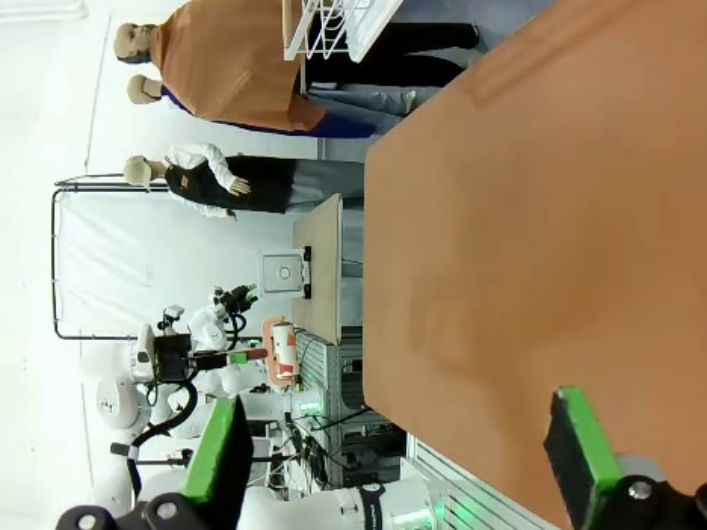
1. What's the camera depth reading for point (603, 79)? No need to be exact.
Roughly 0.5 m
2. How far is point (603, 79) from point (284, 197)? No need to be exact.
Roughly 2.5 m
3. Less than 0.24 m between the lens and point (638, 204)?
No
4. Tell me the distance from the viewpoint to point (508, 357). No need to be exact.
Roughly 0.7 m
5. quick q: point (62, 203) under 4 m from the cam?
Yes
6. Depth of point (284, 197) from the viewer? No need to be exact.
Roughly 2.9 m
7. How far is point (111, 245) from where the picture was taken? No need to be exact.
Roughly 3.1 m
